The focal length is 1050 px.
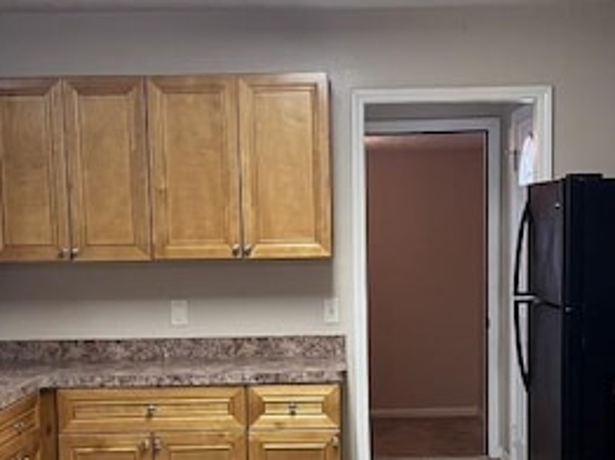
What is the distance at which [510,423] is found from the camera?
645 centimetres

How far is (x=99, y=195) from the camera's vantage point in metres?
4.67

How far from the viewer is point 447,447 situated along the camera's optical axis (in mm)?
7134

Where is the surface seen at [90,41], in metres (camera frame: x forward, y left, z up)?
(4.98, 0.99, 0.85)

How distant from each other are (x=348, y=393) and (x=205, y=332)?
0.73m

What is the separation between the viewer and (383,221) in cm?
837

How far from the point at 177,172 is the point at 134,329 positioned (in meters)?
0.82

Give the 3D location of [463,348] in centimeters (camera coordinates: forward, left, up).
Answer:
(836, -125, -95)

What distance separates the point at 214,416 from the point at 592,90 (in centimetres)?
230

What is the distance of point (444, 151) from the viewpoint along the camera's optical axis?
27.5 ft

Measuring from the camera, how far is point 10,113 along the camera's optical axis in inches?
185

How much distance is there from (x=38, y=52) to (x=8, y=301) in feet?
3.79

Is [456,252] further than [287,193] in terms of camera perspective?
Yes

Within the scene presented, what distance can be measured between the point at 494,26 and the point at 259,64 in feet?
3.58

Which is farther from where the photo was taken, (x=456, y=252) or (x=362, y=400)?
(x=456, y=252)

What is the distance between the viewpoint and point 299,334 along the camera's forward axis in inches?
195

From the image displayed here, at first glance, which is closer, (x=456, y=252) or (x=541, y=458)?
(x=541, y=458)

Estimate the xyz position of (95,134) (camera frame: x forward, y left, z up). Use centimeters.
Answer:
(467, 92, 40)

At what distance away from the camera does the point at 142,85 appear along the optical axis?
4667 millimetres

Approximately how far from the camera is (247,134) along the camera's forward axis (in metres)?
4.64

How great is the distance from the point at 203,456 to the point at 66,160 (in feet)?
4.66
